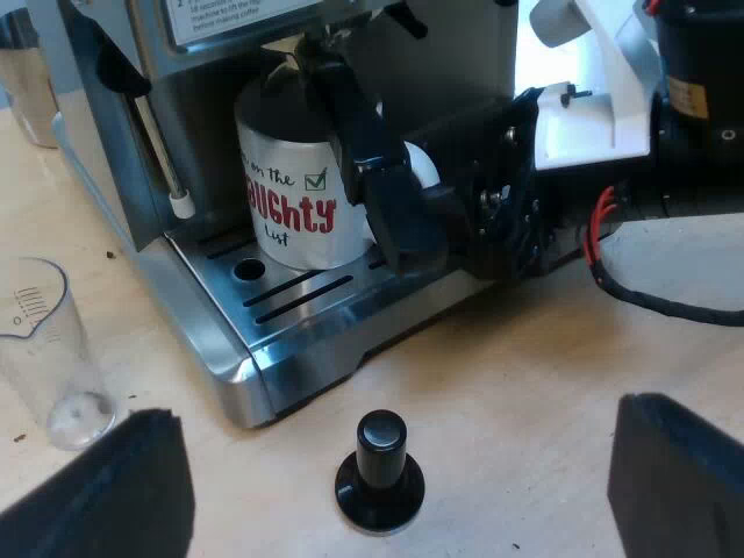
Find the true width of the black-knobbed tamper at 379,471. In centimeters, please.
4.6 centimetres
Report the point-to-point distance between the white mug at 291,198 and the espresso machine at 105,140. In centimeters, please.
10.9 centimetres
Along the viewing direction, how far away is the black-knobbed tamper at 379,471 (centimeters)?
35.5 centimetres
